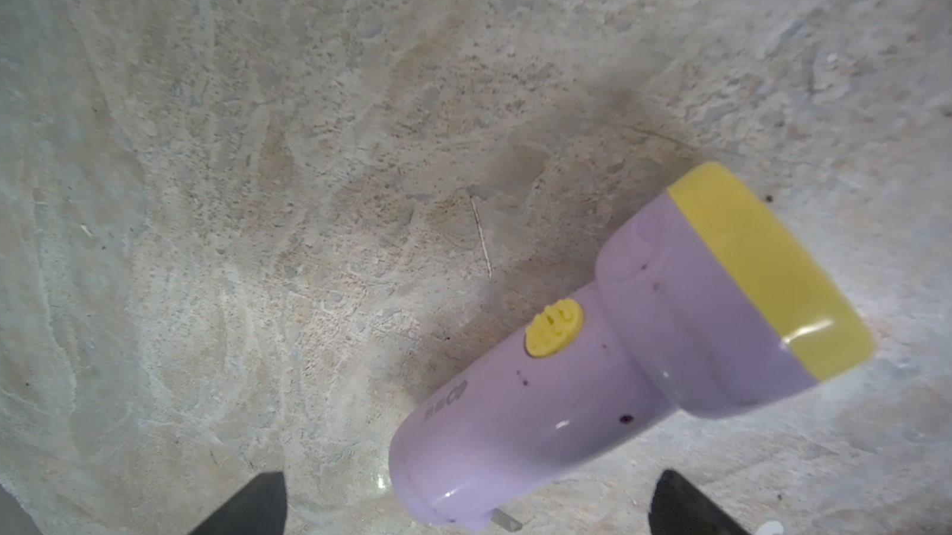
Input: Give the two-axis move, ignoring depth, that centers the gripper on the lilac plastic flashlight. A rough figure will do.
Output: Right: 0.05 m / up: 0.04 m.
